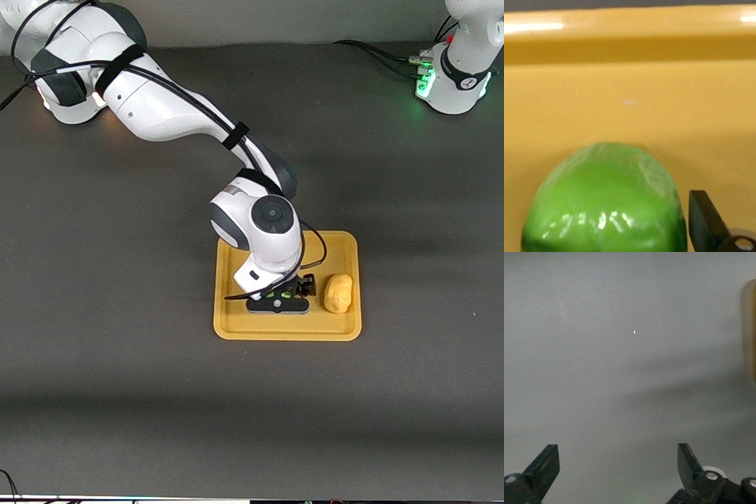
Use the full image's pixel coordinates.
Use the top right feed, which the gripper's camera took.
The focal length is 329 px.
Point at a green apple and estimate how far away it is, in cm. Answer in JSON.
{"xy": [604, 213], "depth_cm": 12.2}
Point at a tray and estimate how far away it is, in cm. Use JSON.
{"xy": [589, 35], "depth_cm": 16.9}
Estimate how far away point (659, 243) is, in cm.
12.2
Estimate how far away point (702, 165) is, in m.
0.18
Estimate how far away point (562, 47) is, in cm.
17.5
